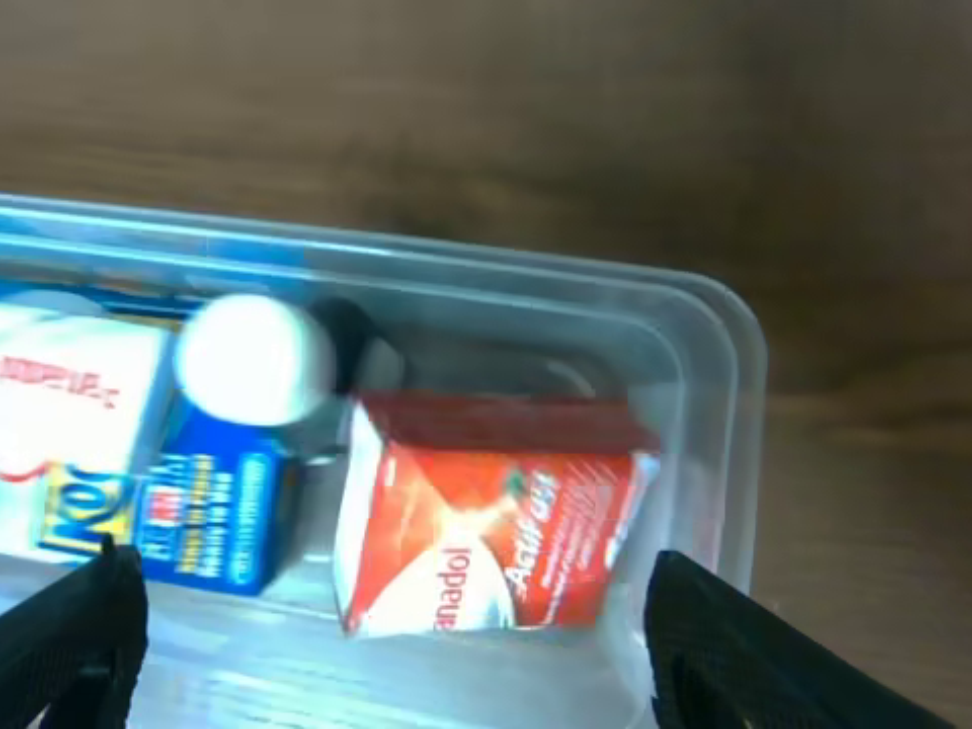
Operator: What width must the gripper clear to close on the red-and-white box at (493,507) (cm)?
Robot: 8.4
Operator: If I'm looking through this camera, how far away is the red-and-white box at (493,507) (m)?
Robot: 0.185
